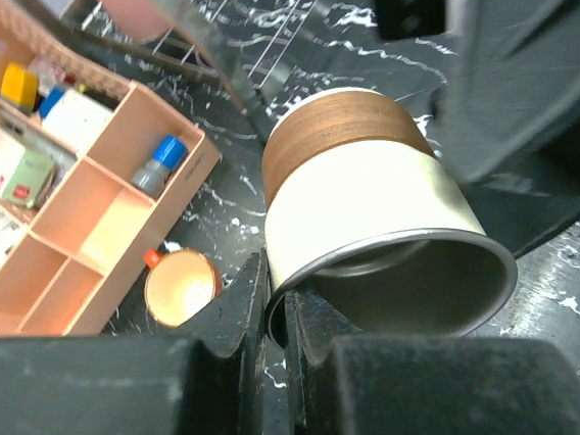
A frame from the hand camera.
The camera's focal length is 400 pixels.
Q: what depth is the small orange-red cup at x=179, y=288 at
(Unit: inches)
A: It's roughly 13.1 in from the lens.
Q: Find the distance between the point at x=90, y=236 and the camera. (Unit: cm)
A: It's about 39.7 cm away.
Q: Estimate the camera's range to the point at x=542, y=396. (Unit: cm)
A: The point at x=542, y=396 sits about 3.2 cm away.
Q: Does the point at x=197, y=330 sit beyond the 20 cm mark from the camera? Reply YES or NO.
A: NO
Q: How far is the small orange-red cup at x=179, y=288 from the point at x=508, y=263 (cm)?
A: I'd say 27.2 cm.
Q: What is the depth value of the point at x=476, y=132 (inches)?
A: The depth is 3.9 in.
